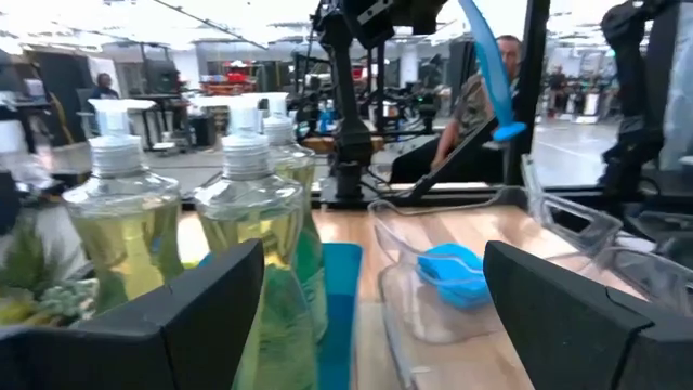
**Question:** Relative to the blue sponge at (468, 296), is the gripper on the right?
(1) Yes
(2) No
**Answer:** 2

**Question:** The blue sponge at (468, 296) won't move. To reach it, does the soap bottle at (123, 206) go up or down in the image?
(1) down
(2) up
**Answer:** 1

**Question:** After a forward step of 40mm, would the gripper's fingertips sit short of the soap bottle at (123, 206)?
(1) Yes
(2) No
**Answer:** 1

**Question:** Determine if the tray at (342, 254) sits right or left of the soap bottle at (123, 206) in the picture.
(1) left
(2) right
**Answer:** 2

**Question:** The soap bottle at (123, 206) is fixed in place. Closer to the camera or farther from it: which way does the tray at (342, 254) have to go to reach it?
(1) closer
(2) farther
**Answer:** 1

